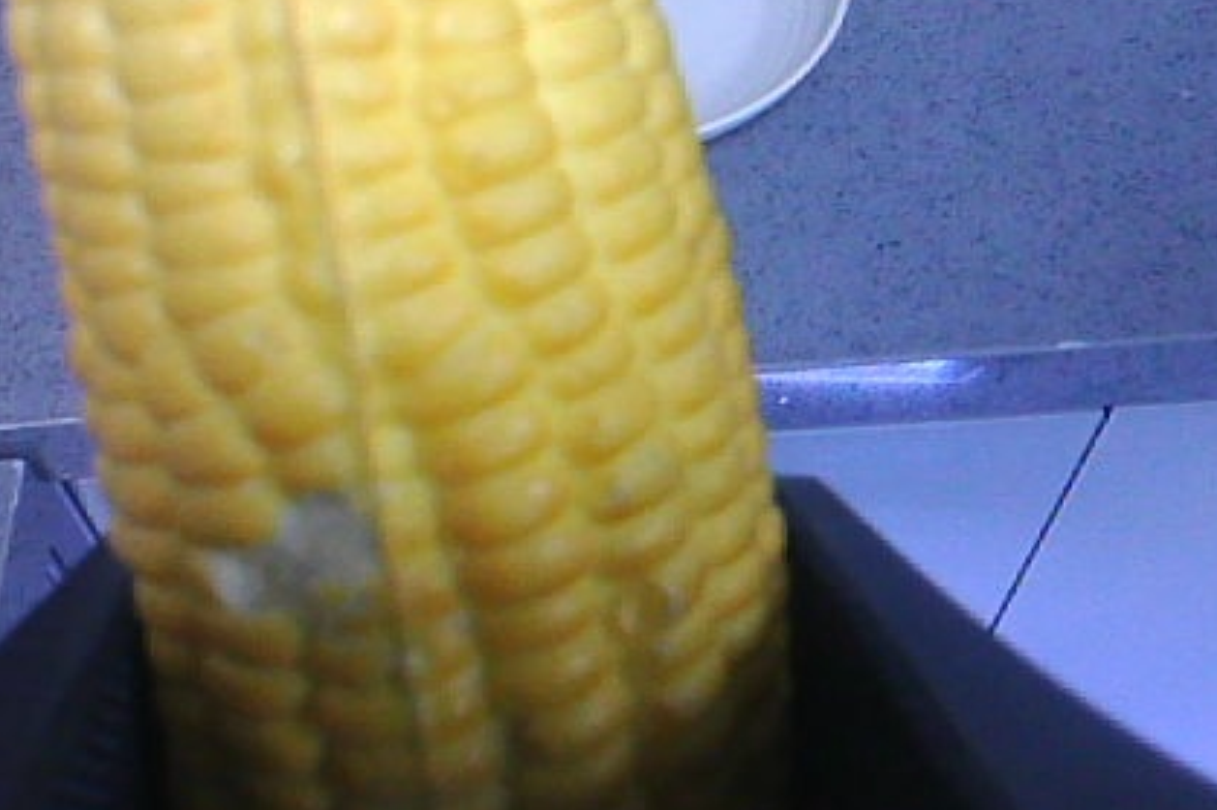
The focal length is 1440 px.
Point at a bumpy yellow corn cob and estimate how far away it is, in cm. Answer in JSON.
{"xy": [410, 355], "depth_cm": 8.7}
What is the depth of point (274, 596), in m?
0.091
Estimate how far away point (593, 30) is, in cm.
9.1
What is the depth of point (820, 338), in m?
0.524
